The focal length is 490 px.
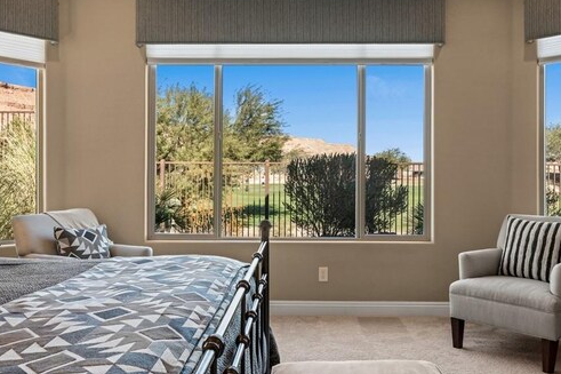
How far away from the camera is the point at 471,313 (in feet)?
10.9

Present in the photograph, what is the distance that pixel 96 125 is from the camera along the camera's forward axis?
4.16m

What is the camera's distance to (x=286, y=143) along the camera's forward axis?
14.2 feet

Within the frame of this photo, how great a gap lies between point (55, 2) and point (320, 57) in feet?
7.32

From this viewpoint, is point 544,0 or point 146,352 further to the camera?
point 544,0

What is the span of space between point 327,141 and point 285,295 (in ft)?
4.52

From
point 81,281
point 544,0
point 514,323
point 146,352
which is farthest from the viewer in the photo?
point 544,0

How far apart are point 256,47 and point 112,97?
4.22 feet

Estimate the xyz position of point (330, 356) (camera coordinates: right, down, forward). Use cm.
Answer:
(33, 111, 328)

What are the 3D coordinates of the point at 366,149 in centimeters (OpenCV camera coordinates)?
(75, -33, 431)

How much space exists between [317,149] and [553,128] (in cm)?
194

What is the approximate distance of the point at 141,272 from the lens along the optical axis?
6.72 ft

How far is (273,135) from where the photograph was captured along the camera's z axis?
4335mm

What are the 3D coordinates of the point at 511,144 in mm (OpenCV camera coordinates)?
(1928, -354, 4097)

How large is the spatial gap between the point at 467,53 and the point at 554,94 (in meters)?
0.77

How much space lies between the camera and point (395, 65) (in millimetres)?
4281

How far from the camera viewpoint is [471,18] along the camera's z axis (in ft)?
13.4

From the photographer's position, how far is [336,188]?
4.34m

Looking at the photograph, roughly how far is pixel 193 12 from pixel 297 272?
2.34 meters

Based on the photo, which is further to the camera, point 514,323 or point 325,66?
point 325,66

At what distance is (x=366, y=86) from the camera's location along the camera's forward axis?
14.1ft

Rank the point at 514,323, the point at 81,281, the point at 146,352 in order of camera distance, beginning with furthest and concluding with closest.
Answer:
the point at 514,323 > the point at 81,281 > the point at 146,352

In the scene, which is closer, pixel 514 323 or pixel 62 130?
pixel 514 323
